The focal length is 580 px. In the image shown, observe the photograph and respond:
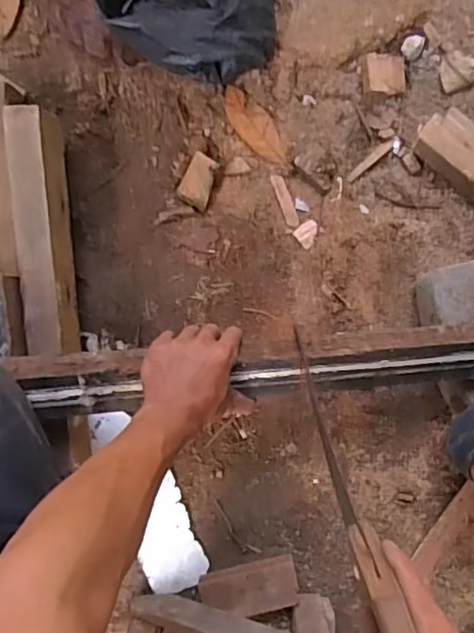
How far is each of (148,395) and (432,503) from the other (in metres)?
0.413

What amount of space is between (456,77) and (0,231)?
0.570 m

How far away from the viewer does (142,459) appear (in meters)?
0.428

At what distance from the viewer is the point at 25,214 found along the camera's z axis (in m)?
0.652

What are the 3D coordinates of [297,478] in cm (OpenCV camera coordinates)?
(7.8, 20.8, 70.9)

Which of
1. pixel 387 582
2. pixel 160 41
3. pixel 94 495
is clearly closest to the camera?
pixel 387 582

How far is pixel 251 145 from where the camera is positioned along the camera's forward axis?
0.753 m

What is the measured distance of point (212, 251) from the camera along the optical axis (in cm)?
72.7

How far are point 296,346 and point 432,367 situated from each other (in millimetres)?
155

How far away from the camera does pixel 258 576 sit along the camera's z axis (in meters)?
0.665

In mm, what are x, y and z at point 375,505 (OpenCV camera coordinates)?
(180, 245, 705)

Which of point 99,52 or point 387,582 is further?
point 99,52

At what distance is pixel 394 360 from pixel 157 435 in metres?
0.274

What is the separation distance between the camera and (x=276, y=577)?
66.5 cm

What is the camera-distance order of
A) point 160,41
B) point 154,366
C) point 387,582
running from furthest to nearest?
point 160,41, point 154,366, point 387,582

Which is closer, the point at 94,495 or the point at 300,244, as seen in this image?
the point at 94,495

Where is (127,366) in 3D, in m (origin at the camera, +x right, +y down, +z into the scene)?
(-0.107, 0.052, 0.584)

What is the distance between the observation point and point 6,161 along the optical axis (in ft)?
2.143

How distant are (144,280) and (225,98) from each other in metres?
0.241

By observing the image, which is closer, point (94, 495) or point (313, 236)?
point (94, 495)

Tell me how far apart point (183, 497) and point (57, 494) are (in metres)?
0.372

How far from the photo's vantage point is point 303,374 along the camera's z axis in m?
0.603

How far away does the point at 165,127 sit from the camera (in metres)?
0.742
